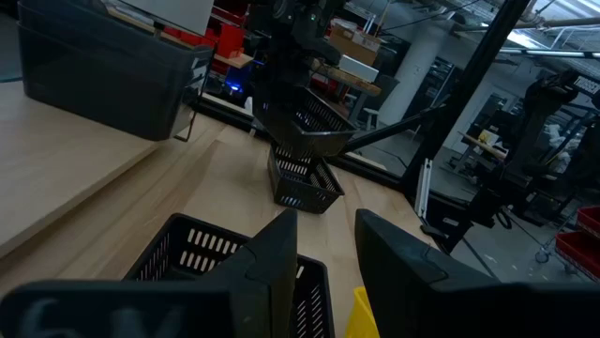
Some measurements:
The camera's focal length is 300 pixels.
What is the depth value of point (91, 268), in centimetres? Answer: 25 cm.
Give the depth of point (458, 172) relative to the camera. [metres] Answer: 4.03 m.
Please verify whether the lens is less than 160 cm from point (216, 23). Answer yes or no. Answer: No.
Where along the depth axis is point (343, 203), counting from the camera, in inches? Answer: 23 in.
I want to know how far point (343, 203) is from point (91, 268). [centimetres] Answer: 42 cm.
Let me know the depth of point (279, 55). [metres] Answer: 0.47 m.
